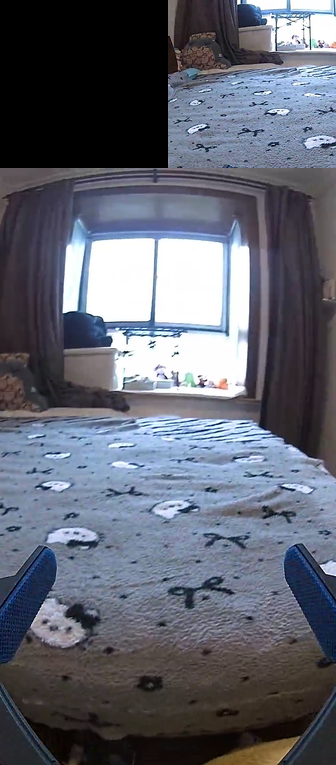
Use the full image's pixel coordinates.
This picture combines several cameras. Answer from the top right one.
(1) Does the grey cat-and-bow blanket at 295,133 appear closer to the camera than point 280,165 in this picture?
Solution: no
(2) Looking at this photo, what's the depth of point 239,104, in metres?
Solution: 0.768 m
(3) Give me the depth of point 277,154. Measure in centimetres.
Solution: 38.5 cm
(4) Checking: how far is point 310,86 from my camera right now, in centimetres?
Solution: 87.6 cm
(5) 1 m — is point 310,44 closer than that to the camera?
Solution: no
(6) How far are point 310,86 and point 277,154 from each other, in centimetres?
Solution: 57.4 cm
